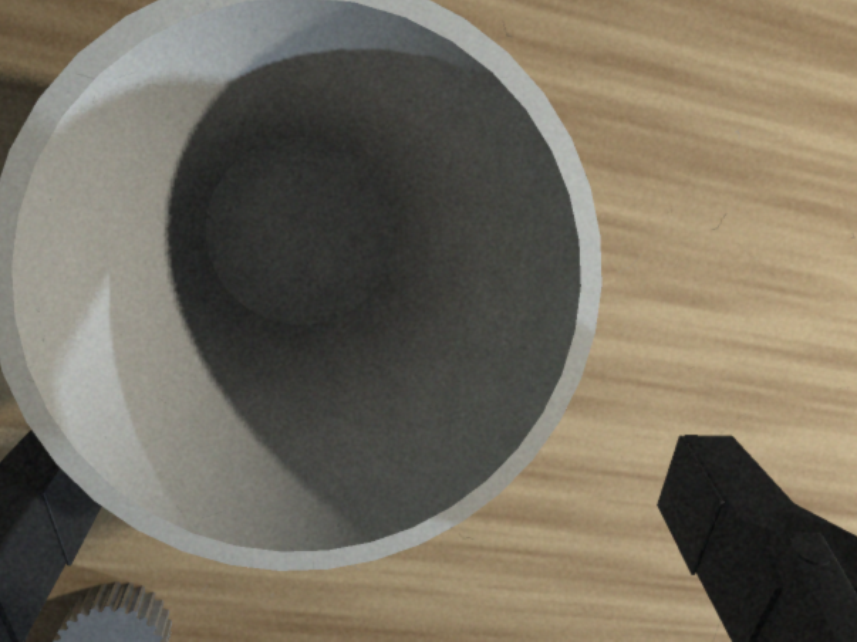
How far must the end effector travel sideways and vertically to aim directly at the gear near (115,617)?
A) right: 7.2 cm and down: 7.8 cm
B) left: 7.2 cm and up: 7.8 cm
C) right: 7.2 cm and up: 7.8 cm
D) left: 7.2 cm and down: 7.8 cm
D)
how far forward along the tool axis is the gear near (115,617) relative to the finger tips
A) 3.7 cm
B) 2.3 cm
B)
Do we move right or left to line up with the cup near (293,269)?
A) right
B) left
B)
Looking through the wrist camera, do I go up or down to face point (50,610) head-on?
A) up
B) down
B)
